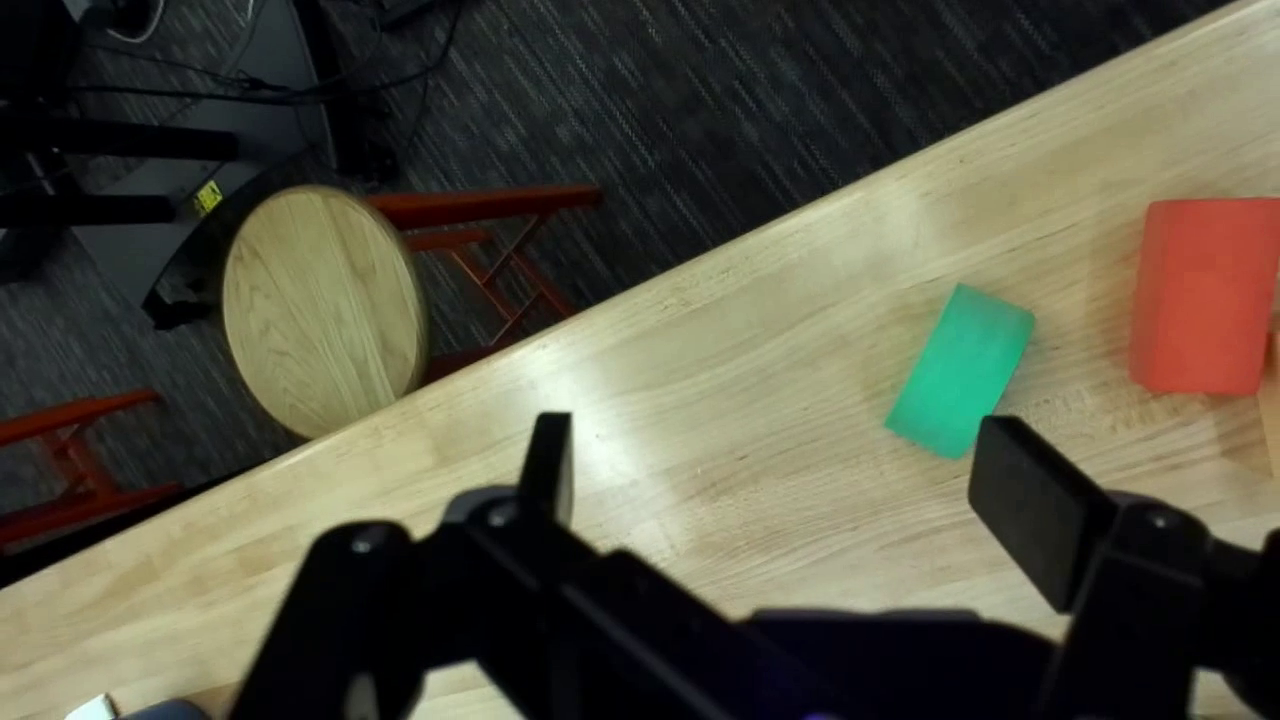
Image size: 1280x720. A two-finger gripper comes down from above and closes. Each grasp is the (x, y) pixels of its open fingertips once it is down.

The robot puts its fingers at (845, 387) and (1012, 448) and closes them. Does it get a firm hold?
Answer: Yes

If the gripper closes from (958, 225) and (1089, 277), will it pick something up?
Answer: No

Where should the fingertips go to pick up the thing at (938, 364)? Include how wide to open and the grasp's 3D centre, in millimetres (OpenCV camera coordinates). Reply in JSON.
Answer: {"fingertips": [[895, 342], [1014, 398]], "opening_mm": 59, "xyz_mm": [150, 4, 351]}

